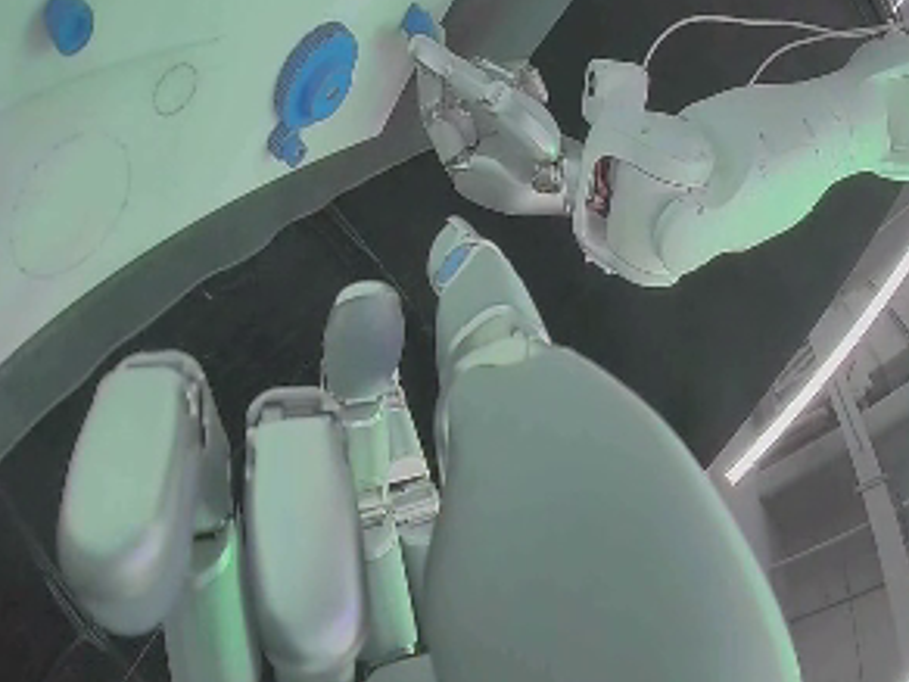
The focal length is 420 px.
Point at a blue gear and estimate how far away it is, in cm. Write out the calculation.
Position in the image: (312, 85)
Edge pixels: (277, 156), (342, 25)
Apparent size = √((342 - 277)² + (156 - 25)²) = 146 px
Actual size ≈ 7.8 cm
Depth = focal length × actual size / apparent size = 420 × 7.8 / 146 = 22.4 cm
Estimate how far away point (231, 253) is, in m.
0.29
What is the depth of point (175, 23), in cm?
10.9
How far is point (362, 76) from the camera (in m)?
0.28
